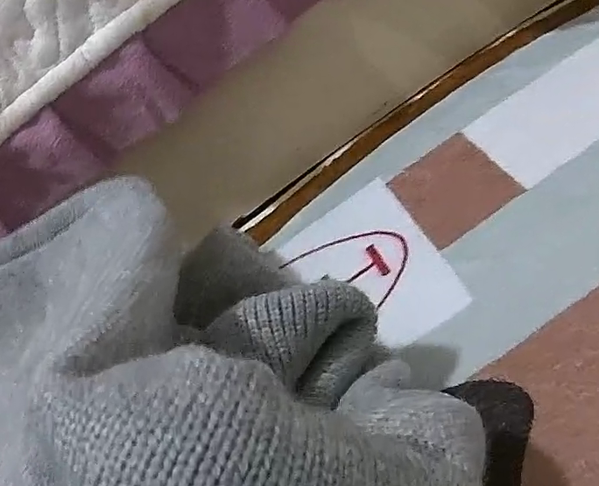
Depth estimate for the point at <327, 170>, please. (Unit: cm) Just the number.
36.2
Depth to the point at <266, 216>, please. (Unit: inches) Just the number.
14.5
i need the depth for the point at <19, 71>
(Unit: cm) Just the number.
30.0
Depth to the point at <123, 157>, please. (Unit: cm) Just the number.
33.8
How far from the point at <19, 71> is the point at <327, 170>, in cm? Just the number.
17.2
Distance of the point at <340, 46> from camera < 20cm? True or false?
false
